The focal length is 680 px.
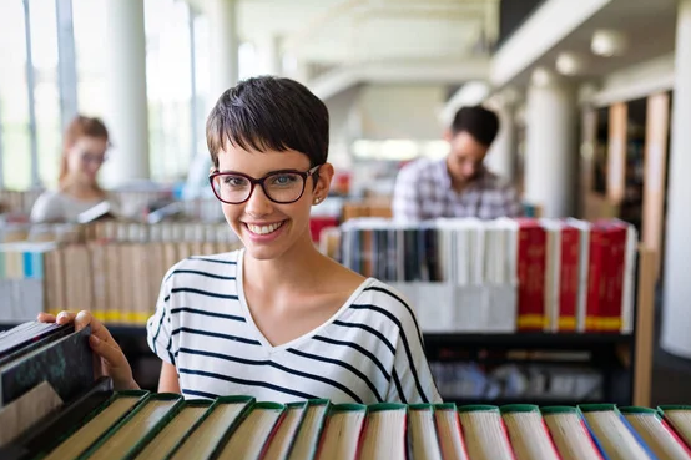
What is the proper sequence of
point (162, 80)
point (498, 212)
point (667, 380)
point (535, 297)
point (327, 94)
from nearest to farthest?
point (535, 297) < point (498, 212) < point (667, 380) < point (162, 80) < point (327, 94)

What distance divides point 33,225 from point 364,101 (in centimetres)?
2273

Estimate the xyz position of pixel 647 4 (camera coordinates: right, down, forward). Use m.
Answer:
(2.39, -1.78, 5.40)

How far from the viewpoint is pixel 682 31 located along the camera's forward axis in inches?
198

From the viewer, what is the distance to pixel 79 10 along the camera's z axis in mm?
7800

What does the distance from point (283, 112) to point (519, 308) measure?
6.20ft

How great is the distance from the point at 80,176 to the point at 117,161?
4761 mm

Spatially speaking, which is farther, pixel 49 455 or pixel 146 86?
pixel 146 86

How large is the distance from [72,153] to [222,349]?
108 inches

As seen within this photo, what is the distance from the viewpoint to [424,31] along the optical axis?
1737 centimetres

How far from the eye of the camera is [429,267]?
270 centimetres

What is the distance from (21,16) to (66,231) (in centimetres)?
557

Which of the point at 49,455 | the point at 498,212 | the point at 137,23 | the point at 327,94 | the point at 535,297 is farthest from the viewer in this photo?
the point at 327,94

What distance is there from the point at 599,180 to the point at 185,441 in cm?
1147

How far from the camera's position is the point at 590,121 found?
11732mm

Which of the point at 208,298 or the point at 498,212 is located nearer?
the point at 208,298

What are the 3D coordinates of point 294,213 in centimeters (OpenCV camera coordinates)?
(-8, -3, 111)

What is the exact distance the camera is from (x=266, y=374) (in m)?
1.13

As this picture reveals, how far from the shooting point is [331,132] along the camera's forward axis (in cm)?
126

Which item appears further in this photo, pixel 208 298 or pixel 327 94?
pixel 327 94

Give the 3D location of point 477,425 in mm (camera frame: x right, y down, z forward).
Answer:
(157, 234, 810)

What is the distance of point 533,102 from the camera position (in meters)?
11.5

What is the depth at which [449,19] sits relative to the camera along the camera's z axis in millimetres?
15010
